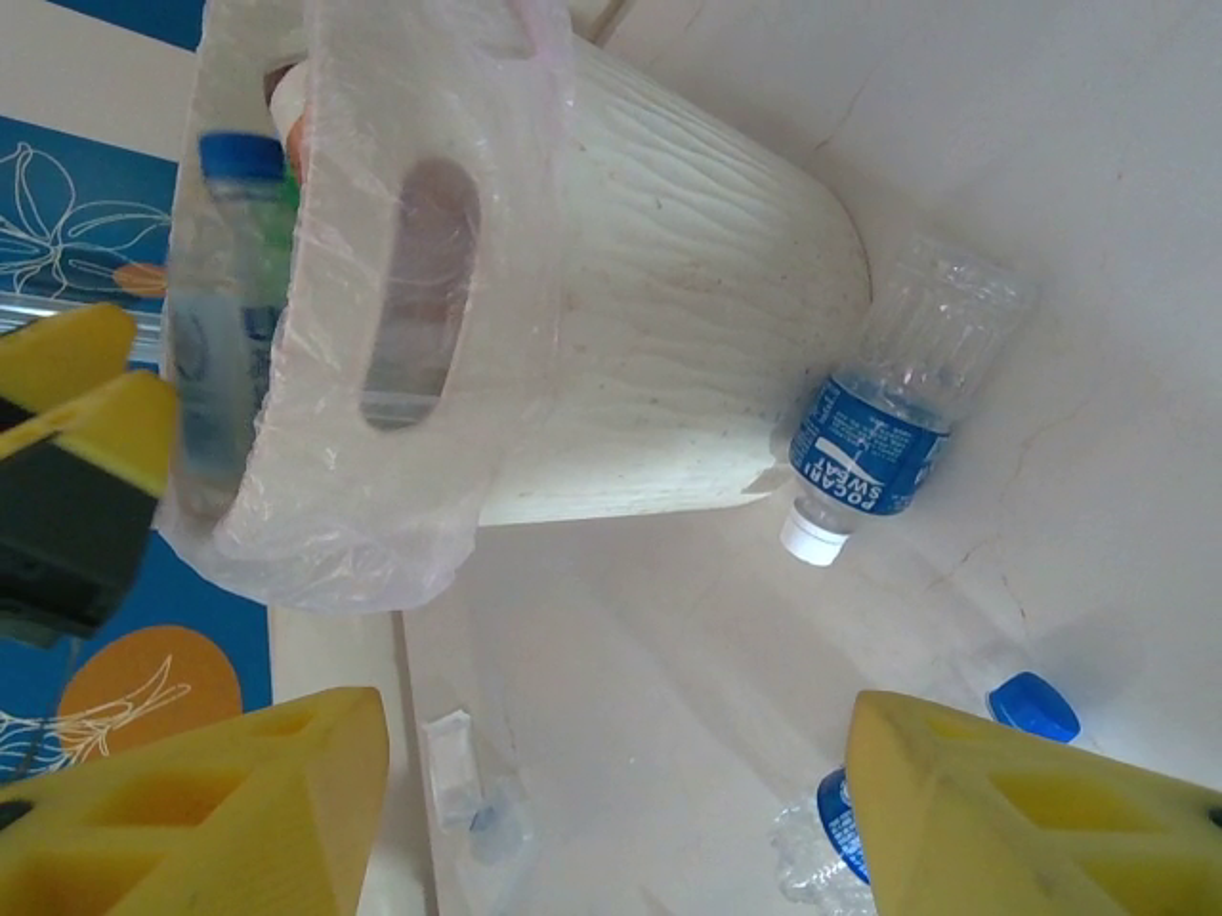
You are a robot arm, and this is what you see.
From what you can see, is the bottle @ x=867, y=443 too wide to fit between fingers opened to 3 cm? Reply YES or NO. YES
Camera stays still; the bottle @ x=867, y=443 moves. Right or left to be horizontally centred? Left
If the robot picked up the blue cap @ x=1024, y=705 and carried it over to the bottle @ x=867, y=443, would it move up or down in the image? Up
